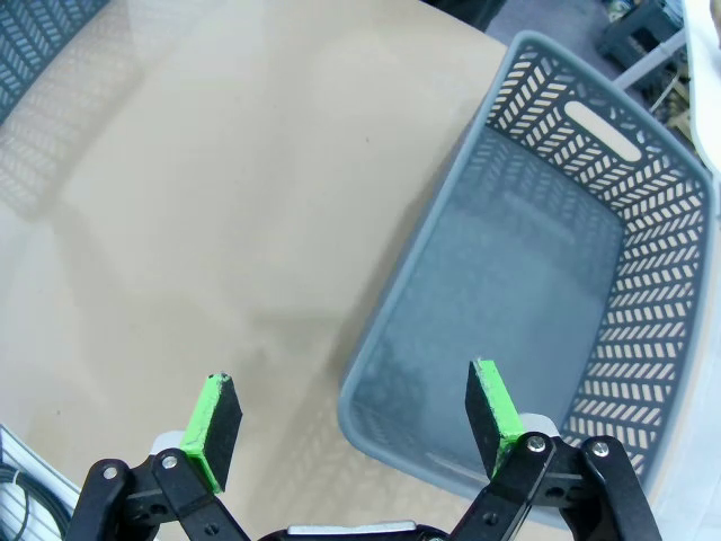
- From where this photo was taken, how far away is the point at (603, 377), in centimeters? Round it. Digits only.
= 31
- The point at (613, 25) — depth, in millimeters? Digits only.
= 1512
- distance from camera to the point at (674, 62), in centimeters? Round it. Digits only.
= 138
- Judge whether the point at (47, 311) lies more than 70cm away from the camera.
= no
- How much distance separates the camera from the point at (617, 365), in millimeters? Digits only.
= 295
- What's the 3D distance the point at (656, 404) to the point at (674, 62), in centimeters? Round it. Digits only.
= 212
